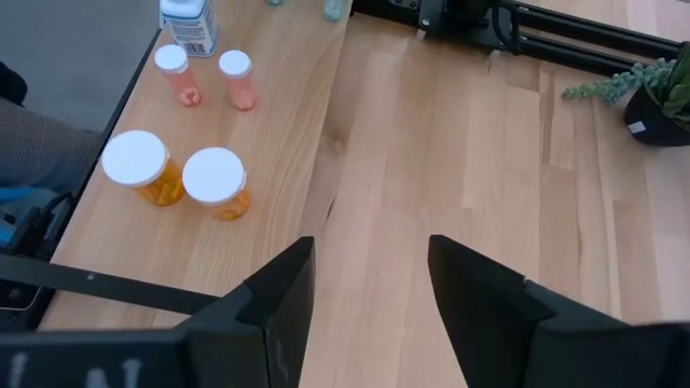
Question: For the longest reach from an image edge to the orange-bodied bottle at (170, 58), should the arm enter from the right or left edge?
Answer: Right

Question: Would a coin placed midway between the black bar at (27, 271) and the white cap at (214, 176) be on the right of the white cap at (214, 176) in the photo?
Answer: No

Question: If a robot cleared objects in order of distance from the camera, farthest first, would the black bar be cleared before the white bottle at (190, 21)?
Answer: No

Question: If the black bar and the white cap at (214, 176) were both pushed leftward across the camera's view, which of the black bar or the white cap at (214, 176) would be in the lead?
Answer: The black bar

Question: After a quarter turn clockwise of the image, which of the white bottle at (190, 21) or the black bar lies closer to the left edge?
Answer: The black bar

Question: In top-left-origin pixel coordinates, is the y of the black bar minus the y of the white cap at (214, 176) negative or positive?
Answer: Positive

